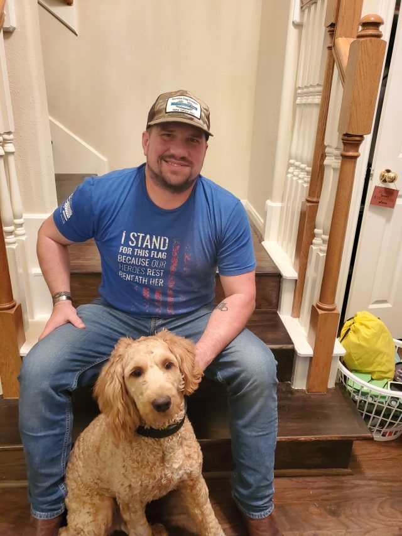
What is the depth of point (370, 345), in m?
1.823
